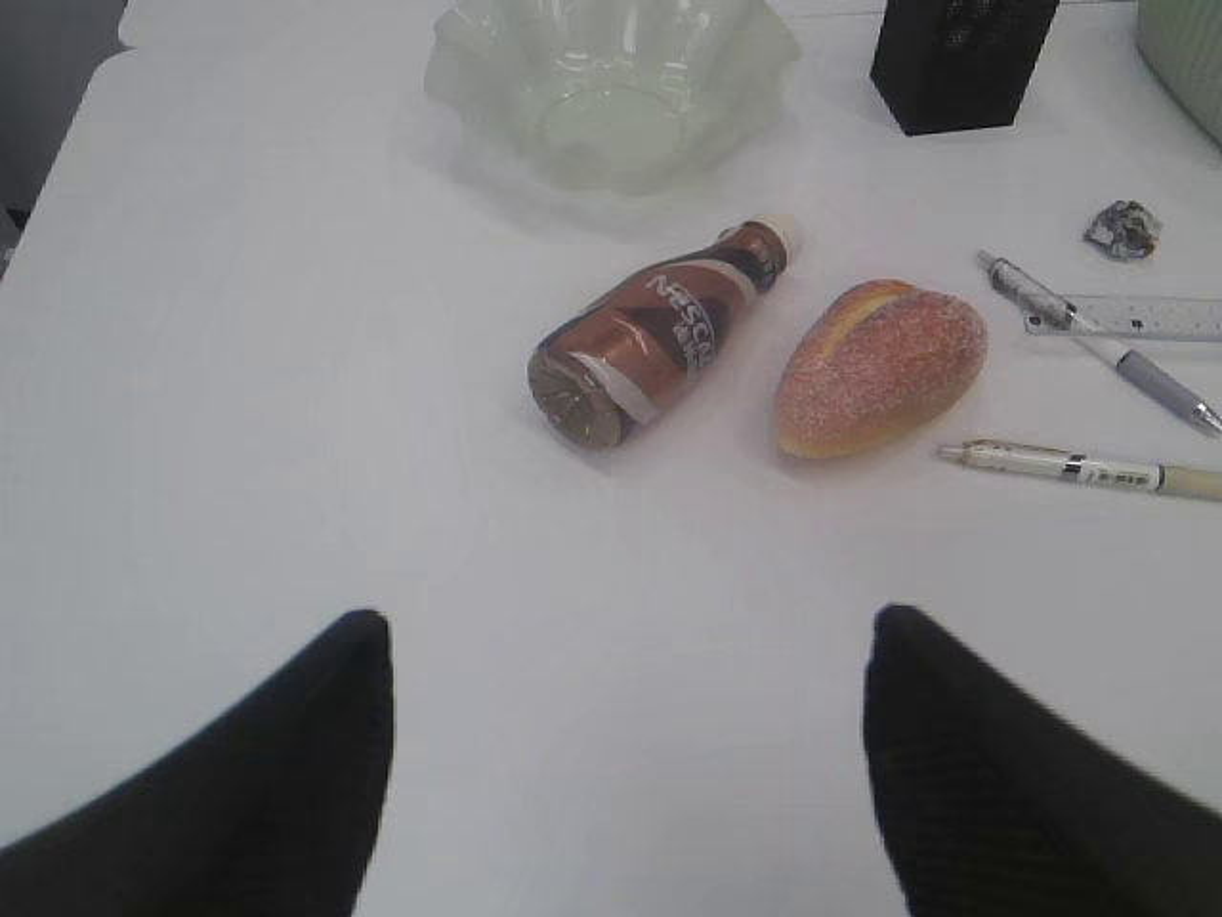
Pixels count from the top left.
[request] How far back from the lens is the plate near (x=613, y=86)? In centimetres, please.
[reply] about 62.2 centimetres
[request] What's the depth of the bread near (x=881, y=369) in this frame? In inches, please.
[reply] about 15.6 inches
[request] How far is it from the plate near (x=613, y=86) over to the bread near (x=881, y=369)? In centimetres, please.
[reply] about 32.3 centimetres
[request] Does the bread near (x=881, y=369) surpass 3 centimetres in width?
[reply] yes
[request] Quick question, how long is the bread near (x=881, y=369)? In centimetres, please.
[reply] about 10.1 centimetres
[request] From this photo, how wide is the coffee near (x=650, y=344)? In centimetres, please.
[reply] about 5.6 centimetres
